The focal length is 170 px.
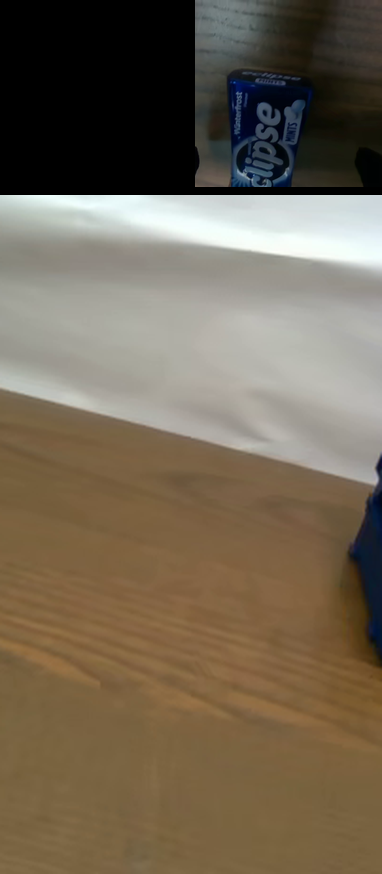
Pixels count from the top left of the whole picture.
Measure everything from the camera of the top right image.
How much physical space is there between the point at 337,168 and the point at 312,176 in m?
0.017

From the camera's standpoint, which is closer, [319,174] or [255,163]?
[255,163]

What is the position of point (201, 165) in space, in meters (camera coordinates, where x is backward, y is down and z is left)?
(-0.111, 0.049, 0.059)

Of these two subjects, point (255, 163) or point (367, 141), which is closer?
point (255, 163)

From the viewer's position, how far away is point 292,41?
89 millimetres

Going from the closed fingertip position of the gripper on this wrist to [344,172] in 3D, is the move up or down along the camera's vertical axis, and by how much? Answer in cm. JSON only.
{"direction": "down", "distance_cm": 2.2}

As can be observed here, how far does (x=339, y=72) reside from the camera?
9.5 centimetres

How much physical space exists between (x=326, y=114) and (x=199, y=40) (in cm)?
8.1

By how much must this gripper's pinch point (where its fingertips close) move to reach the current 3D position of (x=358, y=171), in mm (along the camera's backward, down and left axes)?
(-1, 14, -46)

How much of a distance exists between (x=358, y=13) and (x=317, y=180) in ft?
0.344

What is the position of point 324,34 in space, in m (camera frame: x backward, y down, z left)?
(-0.088, -0.030, -0.018)

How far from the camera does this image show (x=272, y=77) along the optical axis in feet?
0.272

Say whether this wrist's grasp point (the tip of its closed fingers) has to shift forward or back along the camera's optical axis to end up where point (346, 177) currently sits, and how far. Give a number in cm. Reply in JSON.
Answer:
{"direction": "forward", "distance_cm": 1.8}

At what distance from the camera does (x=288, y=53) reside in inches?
3.57

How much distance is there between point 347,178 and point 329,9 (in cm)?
10.6

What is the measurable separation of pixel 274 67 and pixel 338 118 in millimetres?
48

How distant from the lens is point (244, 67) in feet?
0.301

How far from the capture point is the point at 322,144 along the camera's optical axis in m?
0.108

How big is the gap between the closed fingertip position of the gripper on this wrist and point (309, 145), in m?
0.021

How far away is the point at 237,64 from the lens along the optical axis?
91 millimetres

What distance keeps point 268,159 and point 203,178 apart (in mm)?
63

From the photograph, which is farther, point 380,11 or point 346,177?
point 346,177

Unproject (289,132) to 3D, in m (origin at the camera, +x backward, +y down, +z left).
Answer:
(-0.079, 0.018, 0.000)

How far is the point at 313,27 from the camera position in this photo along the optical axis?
8.7 cm

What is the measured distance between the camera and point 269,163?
0.280 ft
